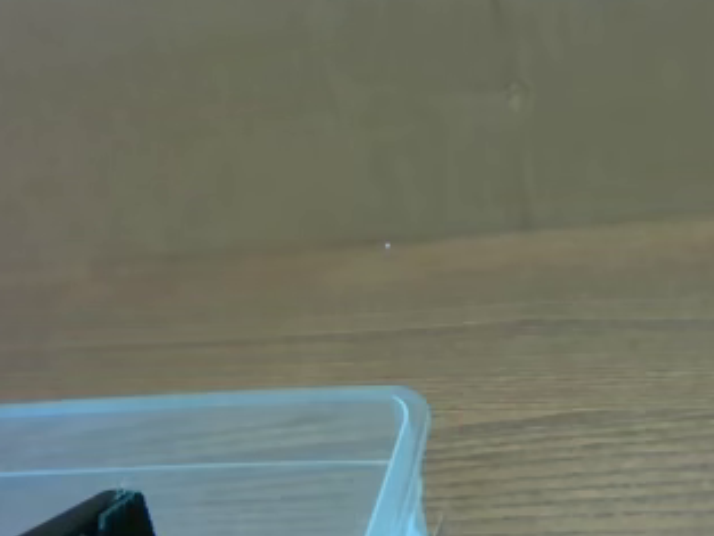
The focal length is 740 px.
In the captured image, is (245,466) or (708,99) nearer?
(245,466)

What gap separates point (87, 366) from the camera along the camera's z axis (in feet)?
1.956

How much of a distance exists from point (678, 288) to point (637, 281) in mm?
32

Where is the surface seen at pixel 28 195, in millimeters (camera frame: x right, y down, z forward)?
(-310, -71, 781)

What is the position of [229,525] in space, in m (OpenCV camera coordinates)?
(-0.054, 0.114, 0.342)

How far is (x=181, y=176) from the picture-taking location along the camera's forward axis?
71.5 cm

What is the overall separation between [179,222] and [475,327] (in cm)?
34.9

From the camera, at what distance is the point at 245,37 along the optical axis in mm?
627

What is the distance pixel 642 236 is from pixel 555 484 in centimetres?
28.8

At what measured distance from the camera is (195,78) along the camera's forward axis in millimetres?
659

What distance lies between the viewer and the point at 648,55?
52.5 cm

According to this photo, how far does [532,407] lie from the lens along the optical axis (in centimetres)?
41.2

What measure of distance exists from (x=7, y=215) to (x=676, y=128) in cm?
64.3

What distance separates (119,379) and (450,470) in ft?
0.914

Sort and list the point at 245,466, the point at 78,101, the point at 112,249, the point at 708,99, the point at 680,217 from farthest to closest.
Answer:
the point at 112,249 > the point at 78,101 > the point at 680,217 > the point at 708,99 > the point at 245,466

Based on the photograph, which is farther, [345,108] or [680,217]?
[345,108]

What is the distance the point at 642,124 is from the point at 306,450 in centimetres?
39.1

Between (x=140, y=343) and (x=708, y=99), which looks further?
(x=140, y=343)

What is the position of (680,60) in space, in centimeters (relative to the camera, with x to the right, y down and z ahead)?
(24.1, -15.6, 51.9)

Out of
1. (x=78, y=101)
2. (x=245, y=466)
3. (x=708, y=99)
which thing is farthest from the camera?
(x=78, y=101)

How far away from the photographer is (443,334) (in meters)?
0.510

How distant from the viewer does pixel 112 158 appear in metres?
0.729

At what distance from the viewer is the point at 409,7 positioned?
570mm
